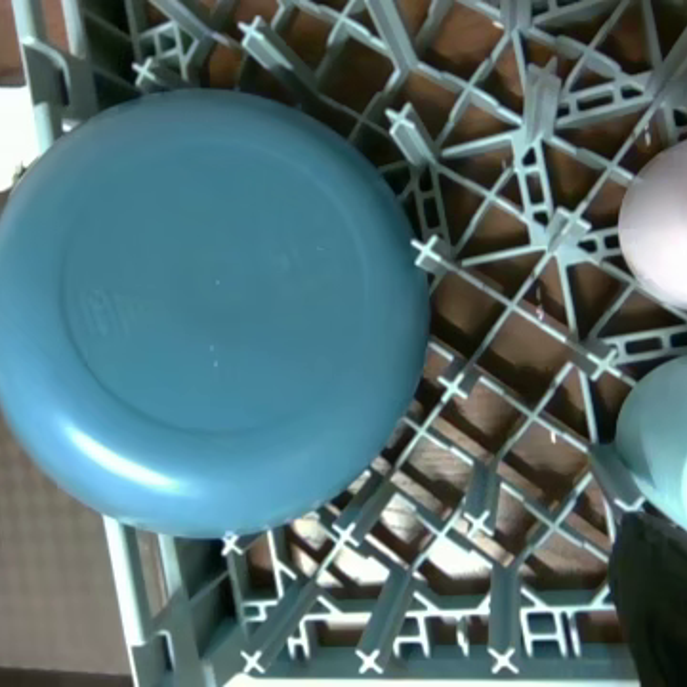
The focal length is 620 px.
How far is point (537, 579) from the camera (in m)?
0.317
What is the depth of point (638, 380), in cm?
28.9
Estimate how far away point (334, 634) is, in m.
0.355
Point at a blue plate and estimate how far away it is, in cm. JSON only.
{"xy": [207, 294], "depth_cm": 24.1}
